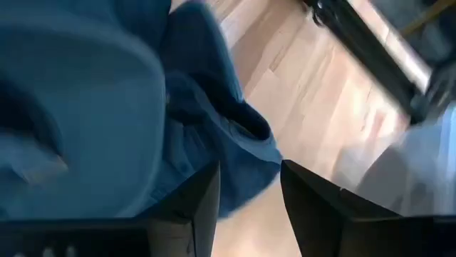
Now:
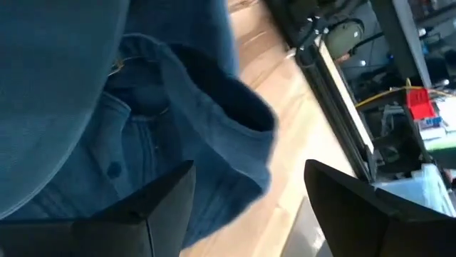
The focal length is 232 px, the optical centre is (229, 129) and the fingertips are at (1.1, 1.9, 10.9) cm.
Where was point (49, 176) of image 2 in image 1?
[151, 181]
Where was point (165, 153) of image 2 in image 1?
[214, 149]
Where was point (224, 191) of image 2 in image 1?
[259, 167]
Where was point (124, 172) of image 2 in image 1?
[190, 168]
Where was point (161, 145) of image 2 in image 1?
[209, 145]
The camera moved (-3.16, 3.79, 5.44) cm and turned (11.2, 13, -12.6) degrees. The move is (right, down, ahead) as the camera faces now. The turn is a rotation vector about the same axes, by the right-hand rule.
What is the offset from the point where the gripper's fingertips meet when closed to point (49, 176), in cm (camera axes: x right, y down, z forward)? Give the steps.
Match in image 1: (151, 181)
Lens distortion: small
With the camera's turn undone = (151, 181) rotated by (-11.2, -13, 12.6) degrees = (62, 212)
Disparity in y = 212 - 176 = 36 px
Pixels from centre = 212 - 129 = 83 px
Depth = (focal length × move down - pixels from centre × move ahead) / disparity = (232 × 3.79 - 83 × 5.44) / 36 = (879.28 - 451.52) / 36 = 427.76 / 36 = 11.9 cm
Right of the camera ≈ -9.4 cm
Down from the camera ≈ 2.5 cm
From the fingertips = (right, down, depth) - fingertips = (-9.4, 2.5, 11.9) - (1.1, 1.9, 10.9) = (-10.5, 0.6, 1.0) cm
Would closing now pinch that exact spot? no
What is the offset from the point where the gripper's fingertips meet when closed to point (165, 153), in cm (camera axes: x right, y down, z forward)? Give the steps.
Match in image 1: (214, 149)
Lens distortion: small
With the camera's turn undone = (214, 149) rotated by (-11.2, -13, 12.6) degrees = (148, 188)
Disparity in y = 188 - 153 = 35 px
Pixels from centre = 188 - 129 = 59 px
Depth = (focal length × move down - pixels from centre × move ahead) / disparity = (232 × 3.79 - 59 × 5.44) / 35 = (879.28 - 320.96) / 35 = 558.32 / 35 = 16.0 cm
Right of the camera = (x - centre x) × depth / focal length = (165 - 229) × 16.0 / 232 = -4.4 cm
Down from the camera = (y - centre y) × depth / focal length = (153 - 129) × 16.0 / 232 = 1.7 cm
From the fingertips = (right, down, depth) - fingertips = (-4.4, 1.7, 16.0) - (1.1, 1.9, 10.9) = (-5.5, -0.2, 5.1) cm
Would closing now pinch that exact spot? no
